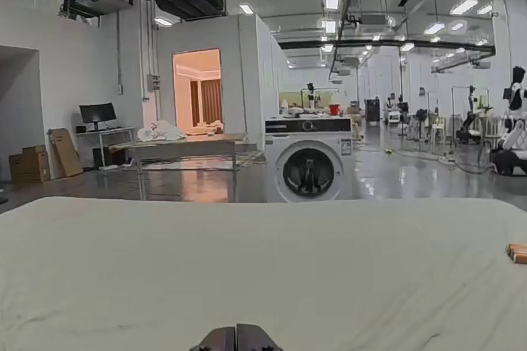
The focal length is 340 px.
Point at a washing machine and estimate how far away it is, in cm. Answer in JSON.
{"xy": [310, 162], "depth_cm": 230.6}
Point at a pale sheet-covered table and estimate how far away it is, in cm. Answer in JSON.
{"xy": [227, 283], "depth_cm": 65.5}
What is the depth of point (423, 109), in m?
7.41
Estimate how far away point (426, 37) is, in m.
7.56
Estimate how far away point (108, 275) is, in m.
0.70
